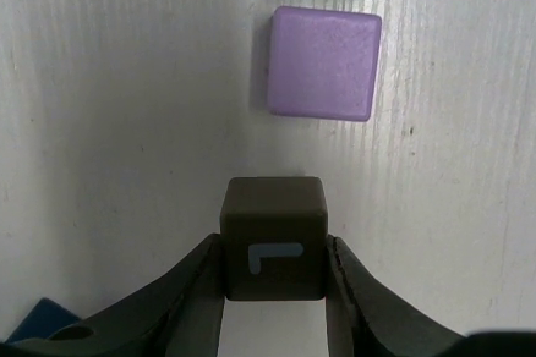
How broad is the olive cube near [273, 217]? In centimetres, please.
2.8
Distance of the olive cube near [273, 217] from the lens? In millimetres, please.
129
